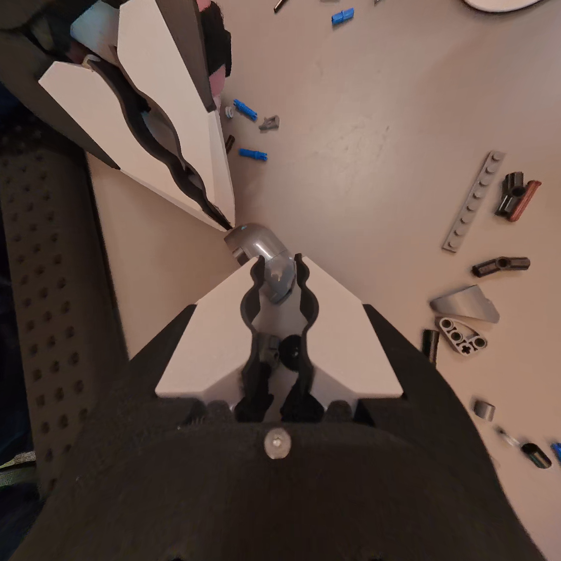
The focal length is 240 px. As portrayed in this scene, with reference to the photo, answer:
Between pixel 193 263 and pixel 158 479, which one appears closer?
pixel 158 479

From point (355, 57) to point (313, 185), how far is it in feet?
0.32

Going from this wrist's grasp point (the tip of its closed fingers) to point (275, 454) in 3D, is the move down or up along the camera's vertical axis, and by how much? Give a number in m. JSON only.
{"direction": "down", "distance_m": 0.053}

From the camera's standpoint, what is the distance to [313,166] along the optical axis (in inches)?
6.82

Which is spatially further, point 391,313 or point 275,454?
point 391,313

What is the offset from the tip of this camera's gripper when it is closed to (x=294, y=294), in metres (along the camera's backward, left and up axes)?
(-0.015, -0.010, -0.025)

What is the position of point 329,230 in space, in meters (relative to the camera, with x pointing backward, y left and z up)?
(-0.166, -0.034, 0.035)

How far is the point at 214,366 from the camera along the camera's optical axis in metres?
0.07

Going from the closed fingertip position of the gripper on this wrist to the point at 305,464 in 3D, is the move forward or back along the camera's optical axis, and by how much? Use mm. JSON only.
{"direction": "back", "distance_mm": 106}

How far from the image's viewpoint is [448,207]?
5.77 inches

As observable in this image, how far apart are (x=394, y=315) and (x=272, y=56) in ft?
0.73

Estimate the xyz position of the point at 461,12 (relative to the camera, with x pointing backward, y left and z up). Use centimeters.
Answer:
(-15.5, -12.0, 17.7)

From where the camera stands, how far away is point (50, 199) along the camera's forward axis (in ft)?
0.70

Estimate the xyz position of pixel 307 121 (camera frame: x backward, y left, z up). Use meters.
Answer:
(-0.178, -0.021, 0.120)

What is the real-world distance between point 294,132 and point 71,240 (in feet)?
0.69

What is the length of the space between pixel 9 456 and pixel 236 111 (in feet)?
2.01

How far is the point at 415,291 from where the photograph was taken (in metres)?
0.15

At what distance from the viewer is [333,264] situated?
16.2 cm

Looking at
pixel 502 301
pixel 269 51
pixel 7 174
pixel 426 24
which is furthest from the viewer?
pixel 7 174

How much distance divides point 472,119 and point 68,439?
0.36 meters

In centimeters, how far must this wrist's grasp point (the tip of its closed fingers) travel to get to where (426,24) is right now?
18.8

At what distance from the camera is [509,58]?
14.5cm

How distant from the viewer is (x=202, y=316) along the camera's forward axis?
8.7 cm

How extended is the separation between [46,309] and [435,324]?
299 mm

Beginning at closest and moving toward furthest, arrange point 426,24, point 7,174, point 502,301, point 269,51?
point 502,301 → point 426,24 → point 269,51 → point 7,174

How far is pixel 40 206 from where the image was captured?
21.6 centimetres

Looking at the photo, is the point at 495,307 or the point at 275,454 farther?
the point at 495,307
